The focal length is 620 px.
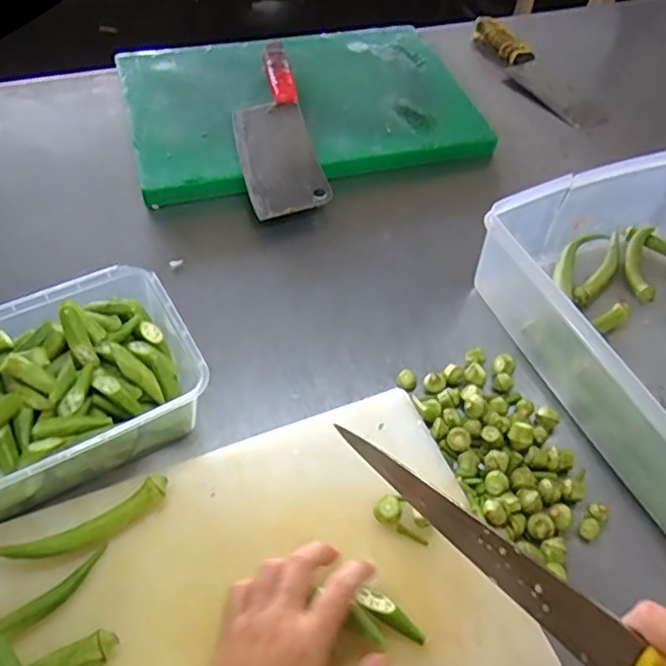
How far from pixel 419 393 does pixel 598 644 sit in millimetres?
255

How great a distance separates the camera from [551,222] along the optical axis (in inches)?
25.82

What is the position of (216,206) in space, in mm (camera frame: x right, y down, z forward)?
(-131, -142, 694)

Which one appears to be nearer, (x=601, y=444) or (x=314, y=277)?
(x=601, y=444)

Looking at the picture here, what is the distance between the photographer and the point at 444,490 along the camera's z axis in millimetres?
495

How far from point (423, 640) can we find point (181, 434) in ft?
0.827

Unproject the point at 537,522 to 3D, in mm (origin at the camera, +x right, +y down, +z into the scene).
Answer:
(161, 150, 486)

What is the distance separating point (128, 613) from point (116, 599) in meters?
0.014

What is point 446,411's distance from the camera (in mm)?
544

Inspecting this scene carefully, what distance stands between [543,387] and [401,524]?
0.205 metres

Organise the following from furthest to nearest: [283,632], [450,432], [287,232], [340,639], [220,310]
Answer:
[287,232] → [220,310] → [450,432] → [340,639] → [283,632]

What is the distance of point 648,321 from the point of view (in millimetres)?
640

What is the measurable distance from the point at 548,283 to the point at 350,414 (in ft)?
0.659

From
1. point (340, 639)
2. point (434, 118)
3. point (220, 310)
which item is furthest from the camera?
point (434, 118)

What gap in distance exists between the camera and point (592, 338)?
49.0cm

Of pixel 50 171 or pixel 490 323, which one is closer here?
pixel 490 323

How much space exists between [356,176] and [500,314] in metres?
0.249

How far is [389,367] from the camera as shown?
0.588 m

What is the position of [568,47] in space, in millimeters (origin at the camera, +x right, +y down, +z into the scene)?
(449, -544, 1173)

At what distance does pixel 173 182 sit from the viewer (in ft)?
2.302

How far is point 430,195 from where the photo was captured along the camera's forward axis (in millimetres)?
721

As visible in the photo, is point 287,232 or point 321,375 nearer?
point 321,375

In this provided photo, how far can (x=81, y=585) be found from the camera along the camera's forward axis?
432 millimetres
